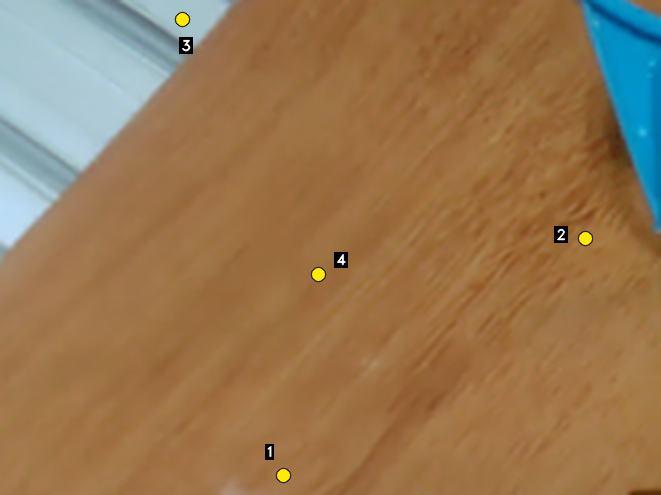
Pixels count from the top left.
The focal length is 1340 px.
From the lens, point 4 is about 335 millimeters away.
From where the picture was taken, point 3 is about 370 millimeters away.
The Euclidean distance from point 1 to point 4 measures 50 millimeters.
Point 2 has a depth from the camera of 326 millimeters.
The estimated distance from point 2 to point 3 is 126 millimeters.
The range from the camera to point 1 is 317 millimeters.
